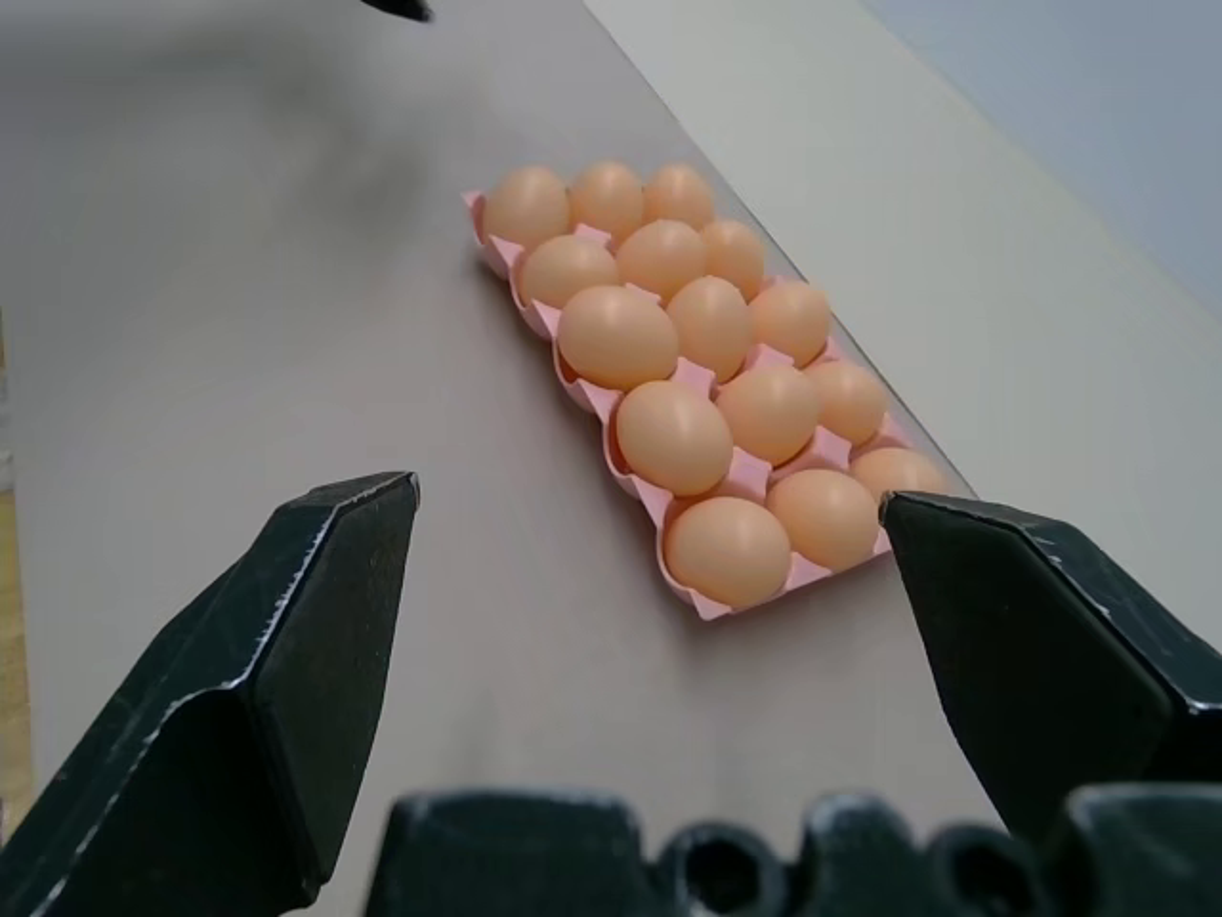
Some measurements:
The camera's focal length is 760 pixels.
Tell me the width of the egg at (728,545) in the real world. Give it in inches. 1.6 in, roughly.
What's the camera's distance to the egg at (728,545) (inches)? Approximately 9.8 in.
